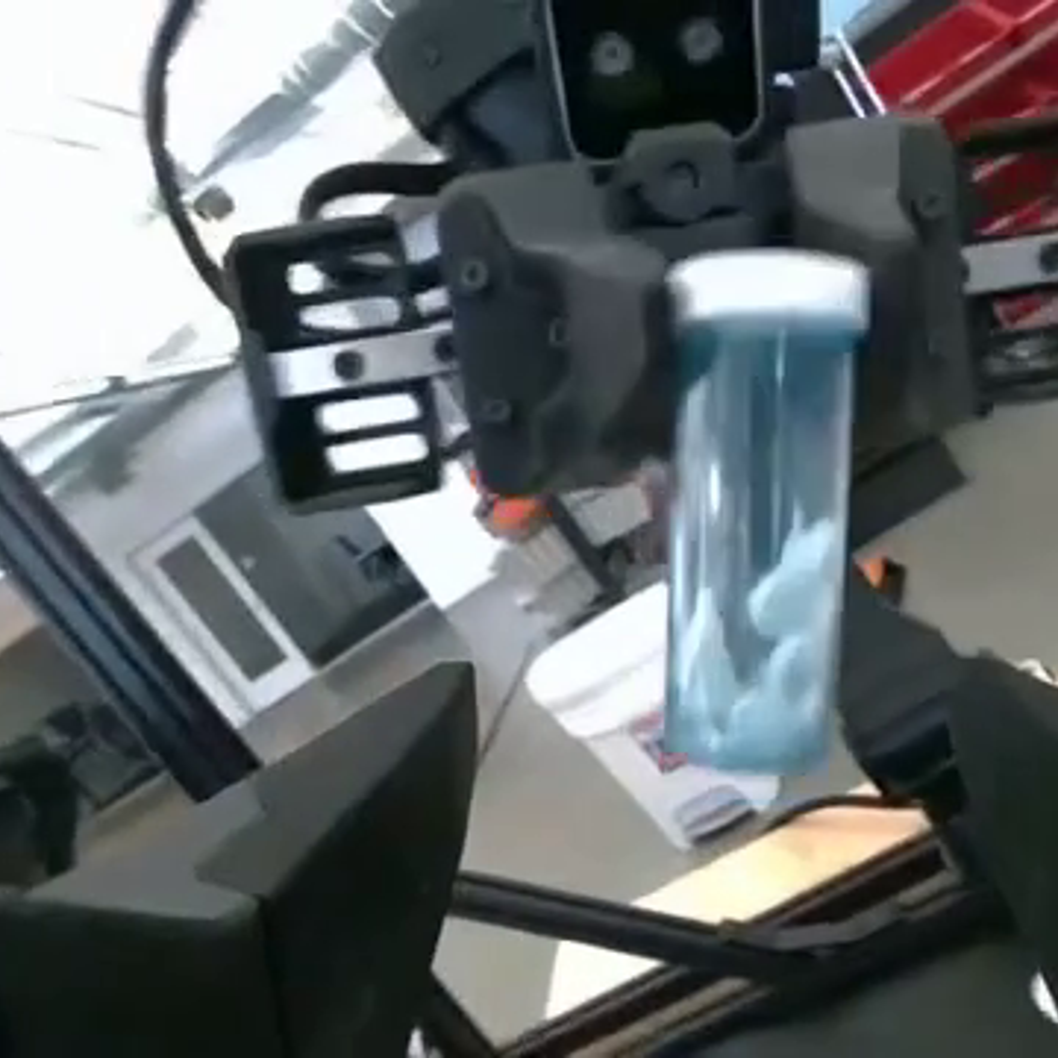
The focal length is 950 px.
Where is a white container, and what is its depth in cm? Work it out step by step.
Location: (595, 677)
Edge pixels: (586, 623), (710, 833)
Size in pixels = sqrt((710 - 586)**2 + (833 - 623)**2) = 244 px
True size ~ 64.7 cm
Distance from the camera = focal length * true size / size in pixels = 950 * 64.7 / 244 = 251.9 cm
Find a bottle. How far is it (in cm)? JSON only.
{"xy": [771, 304], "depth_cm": 11.9}
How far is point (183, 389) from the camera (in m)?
4.196
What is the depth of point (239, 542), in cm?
429.0
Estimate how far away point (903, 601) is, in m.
3.114
